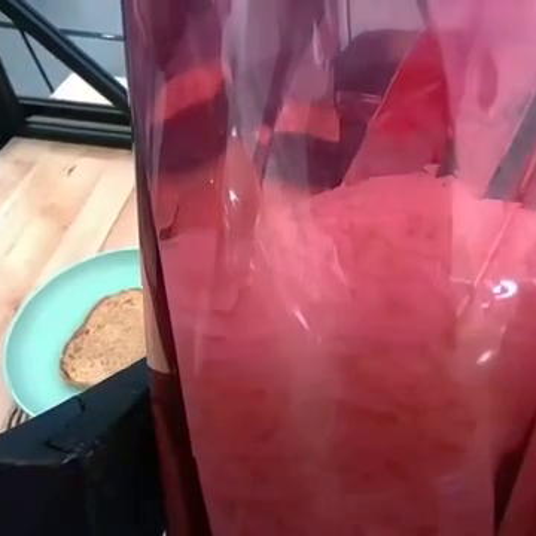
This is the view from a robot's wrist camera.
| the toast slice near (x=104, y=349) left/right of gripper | left |
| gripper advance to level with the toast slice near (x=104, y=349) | 0.283 m |
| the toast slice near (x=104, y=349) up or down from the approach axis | down |
